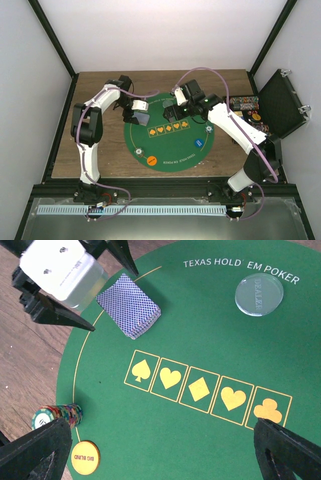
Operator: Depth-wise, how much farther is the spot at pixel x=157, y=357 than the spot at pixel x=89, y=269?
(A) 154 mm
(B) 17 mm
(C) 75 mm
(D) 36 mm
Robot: A
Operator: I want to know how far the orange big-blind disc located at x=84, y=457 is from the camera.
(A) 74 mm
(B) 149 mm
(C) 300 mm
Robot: C
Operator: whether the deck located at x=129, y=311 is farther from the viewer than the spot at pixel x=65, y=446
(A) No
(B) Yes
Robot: B
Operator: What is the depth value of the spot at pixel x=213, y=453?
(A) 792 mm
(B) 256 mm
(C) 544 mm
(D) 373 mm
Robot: B
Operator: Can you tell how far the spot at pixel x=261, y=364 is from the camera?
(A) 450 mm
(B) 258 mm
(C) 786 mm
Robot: B
